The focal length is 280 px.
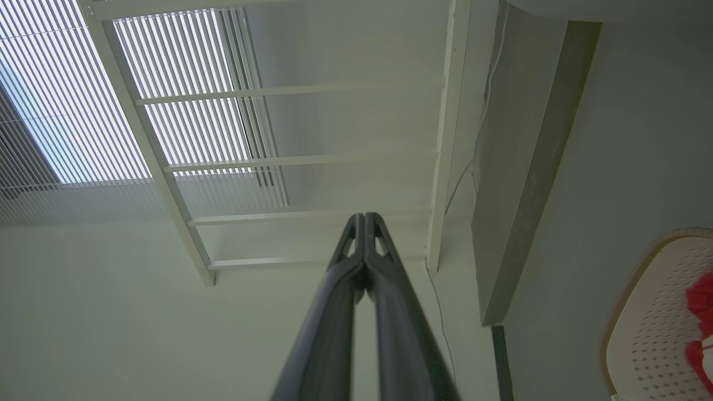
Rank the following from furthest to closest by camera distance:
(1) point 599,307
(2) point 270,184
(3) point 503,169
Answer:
1. (2) point 270,184
2. (3) point 503,169
3. (1) point 599,307

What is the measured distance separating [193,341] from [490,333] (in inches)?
41.43

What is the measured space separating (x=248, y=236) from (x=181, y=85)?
54.6 cm

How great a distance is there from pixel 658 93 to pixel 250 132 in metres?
0.926

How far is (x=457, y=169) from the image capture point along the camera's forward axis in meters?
1.001

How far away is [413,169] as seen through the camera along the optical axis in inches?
40.07

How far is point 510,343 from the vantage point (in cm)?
89.7

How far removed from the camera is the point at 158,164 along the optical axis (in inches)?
29.55

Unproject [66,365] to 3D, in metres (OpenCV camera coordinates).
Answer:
(-1.075, 0.618, 0.948)

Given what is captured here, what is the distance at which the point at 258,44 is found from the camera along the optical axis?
2.644ft

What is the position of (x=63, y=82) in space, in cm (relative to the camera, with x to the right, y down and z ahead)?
(-99.8, -40.2, 88.3)

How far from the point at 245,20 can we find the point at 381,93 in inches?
17.23

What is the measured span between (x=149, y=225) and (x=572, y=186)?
1.435 meters

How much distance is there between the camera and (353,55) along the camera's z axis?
83.4cm

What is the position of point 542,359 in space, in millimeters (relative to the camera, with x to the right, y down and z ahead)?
(517, 443, 734)

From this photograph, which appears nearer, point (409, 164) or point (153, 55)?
point (153, 55)

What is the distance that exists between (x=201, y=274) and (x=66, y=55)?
851 mm

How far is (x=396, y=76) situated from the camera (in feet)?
2.844

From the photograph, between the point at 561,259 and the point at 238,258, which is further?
the point at 238,258

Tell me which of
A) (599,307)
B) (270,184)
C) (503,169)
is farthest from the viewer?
(270,184)

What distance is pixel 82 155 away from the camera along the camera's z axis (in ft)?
3.390

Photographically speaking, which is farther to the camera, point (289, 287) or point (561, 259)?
point (289, 287)

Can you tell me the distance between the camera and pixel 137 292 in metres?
1.026
